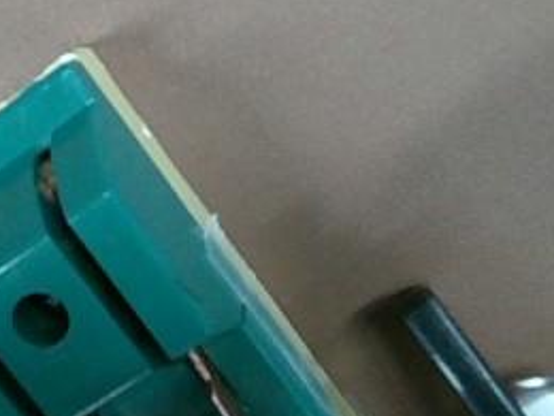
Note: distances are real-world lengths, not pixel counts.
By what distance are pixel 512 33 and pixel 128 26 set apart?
0.232 ft

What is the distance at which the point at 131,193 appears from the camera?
122 mm

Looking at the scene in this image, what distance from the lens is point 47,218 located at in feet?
0.391

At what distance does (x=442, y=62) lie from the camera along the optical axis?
0.521 ft

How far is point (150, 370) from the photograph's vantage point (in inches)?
4.77

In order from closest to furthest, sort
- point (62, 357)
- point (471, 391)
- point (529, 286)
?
point (62, 357) < point (471, 391) < point (529, 286)

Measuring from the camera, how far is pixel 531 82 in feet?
0.528

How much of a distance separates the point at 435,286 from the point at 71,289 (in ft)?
0.265

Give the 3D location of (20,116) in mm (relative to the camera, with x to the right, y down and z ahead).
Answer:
(-43, -15, 133)

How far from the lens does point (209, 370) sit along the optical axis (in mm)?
133

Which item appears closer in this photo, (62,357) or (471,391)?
(62,357)

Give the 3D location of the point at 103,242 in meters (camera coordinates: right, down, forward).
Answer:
(-0.025, 0.005, 0.116)

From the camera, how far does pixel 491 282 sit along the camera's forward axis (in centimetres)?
17.1

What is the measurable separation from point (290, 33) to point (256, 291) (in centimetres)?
4.9

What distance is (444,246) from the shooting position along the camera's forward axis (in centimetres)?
16.8

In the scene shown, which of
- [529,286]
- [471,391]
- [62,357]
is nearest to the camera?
[62,357]

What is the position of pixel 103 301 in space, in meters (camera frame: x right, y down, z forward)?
(-0.025, 0.014, 0.119)

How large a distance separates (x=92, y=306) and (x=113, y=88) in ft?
0.166

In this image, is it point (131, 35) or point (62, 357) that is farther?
point (131, 35)

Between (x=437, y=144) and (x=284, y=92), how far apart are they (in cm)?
3.1

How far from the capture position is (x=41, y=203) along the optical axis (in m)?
0.121
